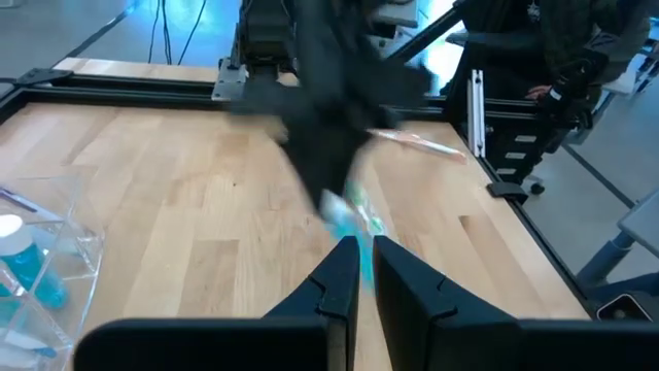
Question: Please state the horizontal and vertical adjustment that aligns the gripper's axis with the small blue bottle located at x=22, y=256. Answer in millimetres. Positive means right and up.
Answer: -237, -73

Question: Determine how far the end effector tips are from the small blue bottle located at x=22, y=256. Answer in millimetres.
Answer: 272

